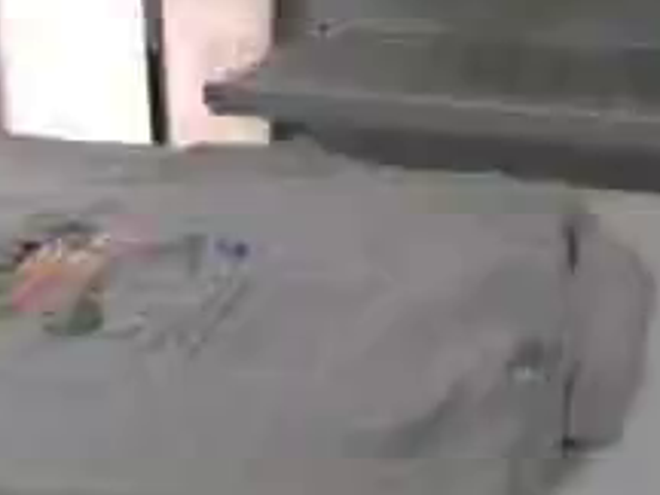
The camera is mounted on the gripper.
Question: Can you estimate how far the spot at pixel (x=96, y=96) is from the spot at pixel (x=285, y=175)?
[1] 2.61 m [2] 0.74 m [3] 1.39 m
Answer: 3

Question: Can you estimate how far the spot at pixel (x=334, y=218) is from the spot at pixel (x=249, y=407)?
[1] 0.69 m [2] 0.40 m [3] 0.23 m
Answer: 3

Question: Can you estimate how far the spot at pixel (x=184, y=1) is from the spot at pixel (x=579, y=68)?
[1] 0.79 m [2] 1.64 m [3] 0.38 m
Answer: 1

Question: The spot at pixel (x=579, y=68) is less than 3 m from camera, true?
[1] Yes [2] No
Answer: 1

Question: So how far away from us is the spot at pixel (x=96, y=96) in this picture?
[1] 1.98 m [2] 1.06 m [3] 6.90 m [4] 3.69 m
Answer: 1

Question: which one closer to camera, the spot at pixel (x=114, y=90) or the spot at pixel (x=334, y=218)?
[1] the spot at pixel (x=334, y=218) [2] the spot at pixel (x=114, y=90)
Answer: 1

Question: Is the distance from the camera to the spot at pixel (x=184, y=1) smaller than the distance from the camera to the spot at pixel (x=249, y=407)?
[1] Yes [2] No
Answer: 2

